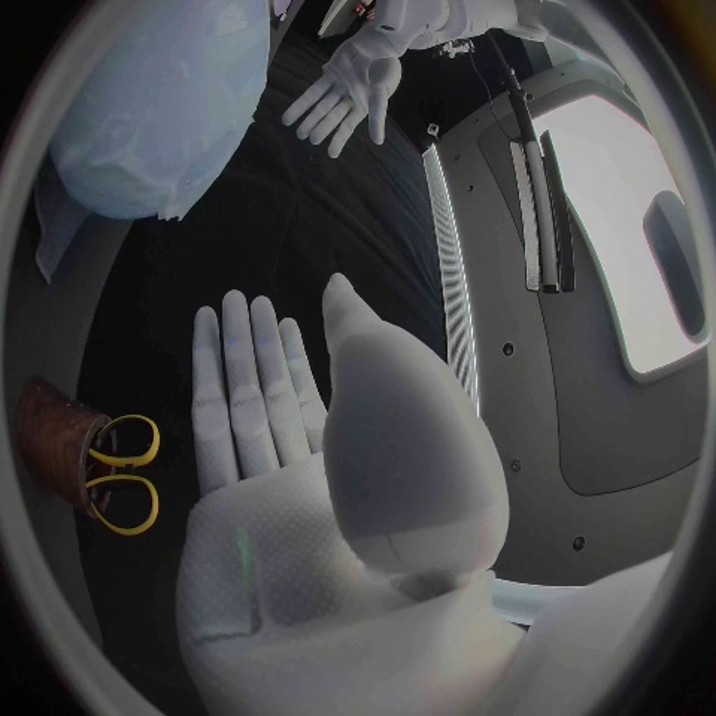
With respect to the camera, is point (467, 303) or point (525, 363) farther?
point (467, 303)

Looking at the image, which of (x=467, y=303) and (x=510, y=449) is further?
(x=467, y=303)

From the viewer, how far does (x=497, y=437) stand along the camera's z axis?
3.053 ft

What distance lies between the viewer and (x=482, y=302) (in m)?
1.169

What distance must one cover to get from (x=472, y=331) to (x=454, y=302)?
0.219 m

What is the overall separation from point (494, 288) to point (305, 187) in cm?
123.9

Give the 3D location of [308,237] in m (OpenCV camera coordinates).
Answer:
(-0.179, -0.388, 0.752)

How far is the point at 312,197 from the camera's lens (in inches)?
31.58

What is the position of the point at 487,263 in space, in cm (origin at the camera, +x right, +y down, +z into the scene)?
(96.0, -53.6, 118.8)

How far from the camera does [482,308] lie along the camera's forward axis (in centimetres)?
116.4

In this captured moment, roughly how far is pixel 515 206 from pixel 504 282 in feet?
1.790

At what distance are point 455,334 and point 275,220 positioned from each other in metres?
1.163

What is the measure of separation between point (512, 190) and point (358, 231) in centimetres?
133.3

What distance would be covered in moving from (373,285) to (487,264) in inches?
36.62

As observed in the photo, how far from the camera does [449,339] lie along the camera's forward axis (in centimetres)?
123.3

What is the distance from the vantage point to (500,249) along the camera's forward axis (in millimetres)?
1114

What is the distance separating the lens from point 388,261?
3.384 feet

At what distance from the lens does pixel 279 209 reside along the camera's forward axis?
2.274ft

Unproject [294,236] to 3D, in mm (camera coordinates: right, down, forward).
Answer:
(-226, -380, 718)

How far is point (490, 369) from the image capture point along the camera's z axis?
1.052m
